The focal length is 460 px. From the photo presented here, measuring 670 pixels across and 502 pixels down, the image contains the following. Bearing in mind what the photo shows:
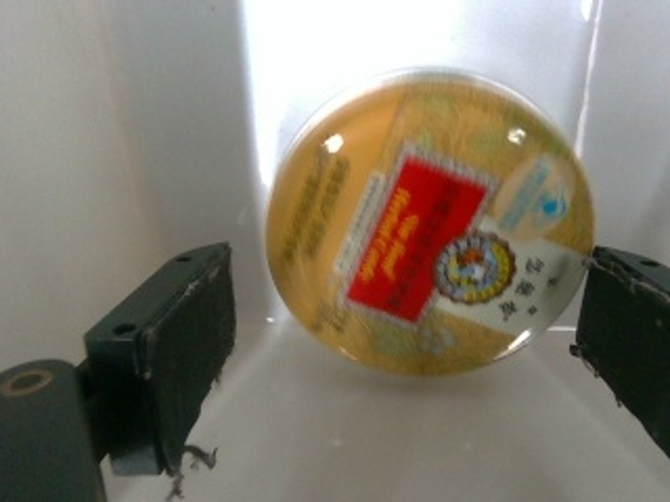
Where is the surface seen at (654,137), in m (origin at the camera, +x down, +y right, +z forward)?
(-0.028, 0.077, 0.105)

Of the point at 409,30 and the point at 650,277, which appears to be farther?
the point at 409,30

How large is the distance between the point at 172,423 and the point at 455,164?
0.07 m

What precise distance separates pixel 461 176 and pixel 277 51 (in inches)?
2.09

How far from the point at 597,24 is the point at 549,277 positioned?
0.06 metres

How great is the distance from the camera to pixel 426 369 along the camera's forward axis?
0.11 m

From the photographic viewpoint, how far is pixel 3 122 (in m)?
0.12

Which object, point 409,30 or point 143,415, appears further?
point 409,30

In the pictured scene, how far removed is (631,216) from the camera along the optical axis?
11.5 cm

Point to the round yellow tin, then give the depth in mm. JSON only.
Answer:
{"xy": [430, 218], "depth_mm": 91}

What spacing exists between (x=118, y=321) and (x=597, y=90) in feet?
0.36

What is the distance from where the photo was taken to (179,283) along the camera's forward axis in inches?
3.20

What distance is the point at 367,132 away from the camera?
0.282 feet

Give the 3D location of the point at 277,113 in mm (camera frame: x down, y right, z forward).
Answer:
(-34, -14, 113)

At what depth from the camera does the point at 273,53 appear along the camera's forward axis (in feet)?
0.35

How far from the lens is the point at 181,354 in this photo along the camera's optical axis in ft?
0.25

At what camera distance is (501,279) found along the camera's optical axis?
0.317 ft

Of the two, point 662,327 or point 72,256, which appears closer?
point 662,327
